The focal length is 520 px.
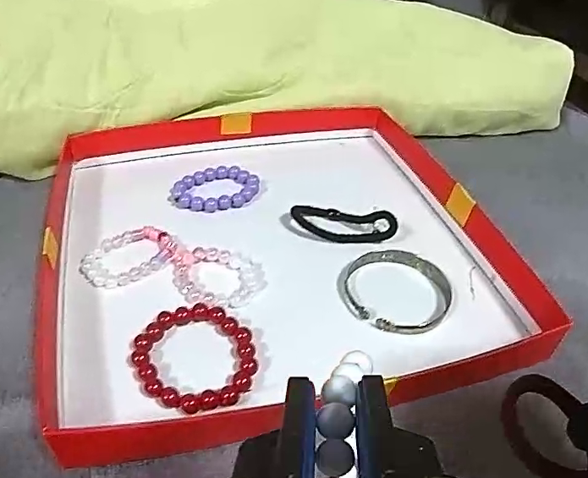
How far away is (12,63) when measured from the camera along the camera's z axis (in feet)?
1.143

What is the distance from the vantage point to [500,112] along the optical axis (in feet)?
1.575

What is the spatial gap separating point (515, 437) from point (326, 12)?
43.5 centimetres

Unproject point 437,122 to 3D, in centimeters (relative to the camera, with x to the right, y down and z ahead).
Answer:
(13.3, -11.0, 46.4)

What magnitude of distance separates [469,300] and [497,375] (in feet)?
0.184

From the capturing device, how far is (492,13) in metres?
1.067

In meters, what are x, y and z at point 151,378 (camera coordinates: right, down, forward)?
(-0.066, 0.063, 0.226)

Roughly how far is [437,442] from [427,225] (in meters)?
0.170

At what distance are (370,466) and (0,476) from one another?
7.38 inches

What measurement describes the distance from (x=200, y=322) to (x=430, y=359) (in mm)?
121

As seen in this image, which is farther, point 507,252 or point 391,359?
point 507,252

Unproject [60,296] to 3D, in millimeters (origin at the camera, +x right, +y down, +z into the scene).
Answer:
(-131, 31, 270)

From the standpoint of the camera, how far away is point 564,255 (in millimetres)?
352

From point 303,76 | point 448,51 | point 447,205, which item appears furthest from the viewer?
point 448,51

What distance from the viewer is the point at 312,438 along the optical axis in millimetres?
98

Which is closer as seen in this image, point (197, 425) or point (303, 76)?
point (197, 425)

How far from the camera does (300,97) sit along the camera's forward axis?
42.8 cm

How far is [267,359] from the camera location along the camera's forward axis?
0.822 feet

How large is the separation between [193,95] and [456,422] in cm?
30.9

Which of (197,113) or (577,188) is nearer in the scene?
(197,113)

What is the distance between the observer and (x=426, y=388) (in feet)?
0.763

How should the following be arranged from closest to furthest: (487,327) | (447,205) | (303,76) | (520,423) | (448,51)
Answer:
(520,423)
(487,327)
(447,205)
(303,76)
(448,51)

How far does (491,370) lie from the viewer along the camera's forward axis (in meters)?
0.246
